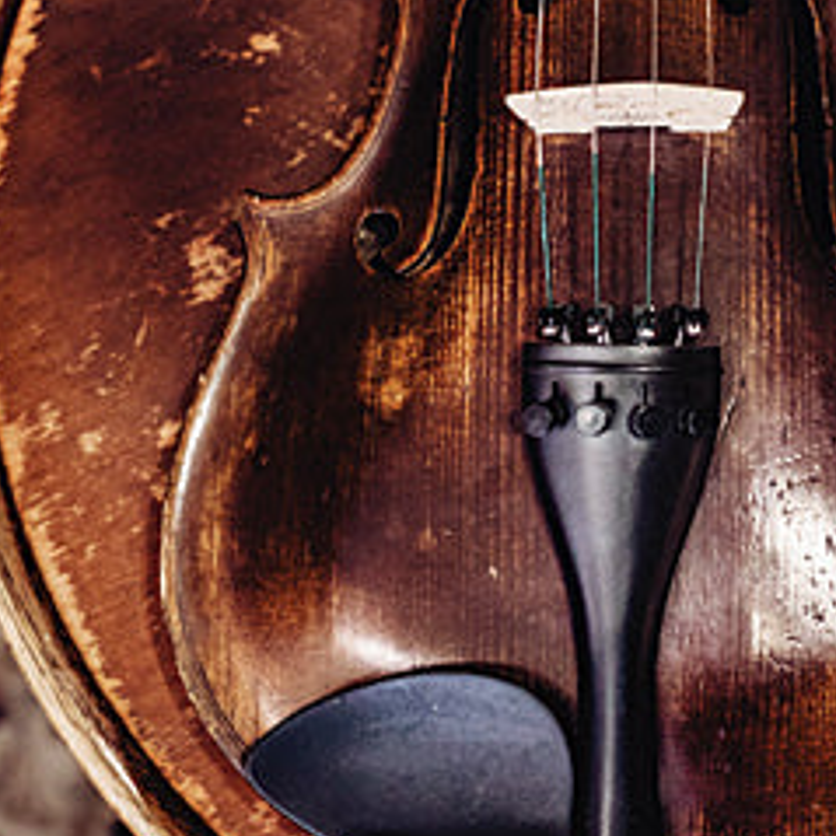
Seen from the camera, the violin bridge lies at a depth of 43.5 cm.
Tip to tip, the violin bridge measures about 4.1 cm.
